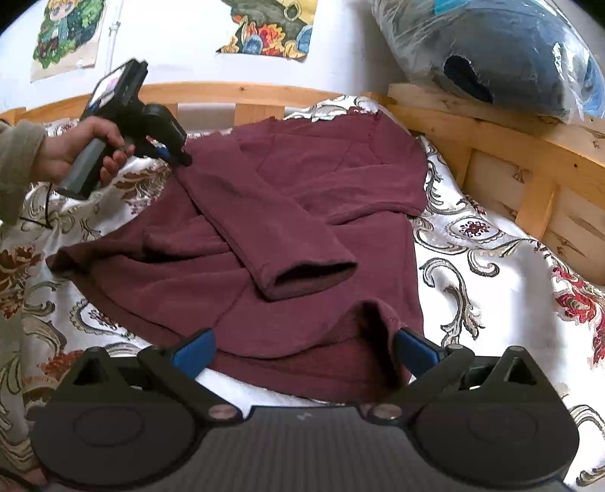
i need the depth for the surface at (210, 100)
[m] 0.538
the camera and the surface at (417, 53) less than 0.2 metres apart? no
